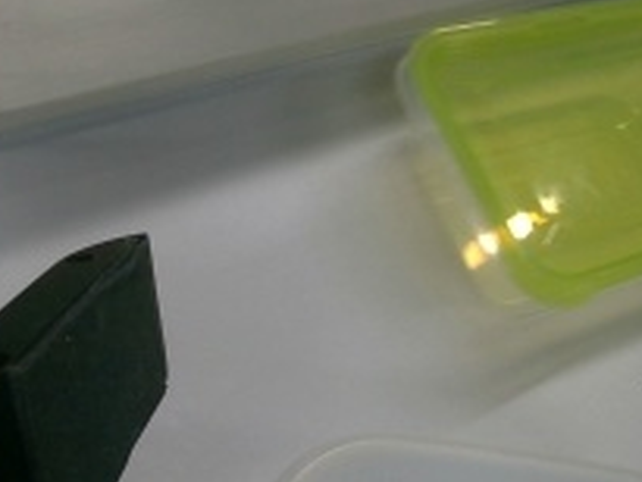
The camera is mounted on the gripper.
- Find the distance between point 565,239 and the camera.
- Around 27.3 cm.
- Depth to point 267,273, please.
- It's about 24.3 cm away.
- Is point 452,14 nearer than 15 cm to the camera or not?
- No
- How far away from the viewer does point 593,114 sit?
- I'd estimate 31.0 cm.
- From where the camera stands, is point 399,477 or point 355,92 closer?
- Point 399,477 is nearer.
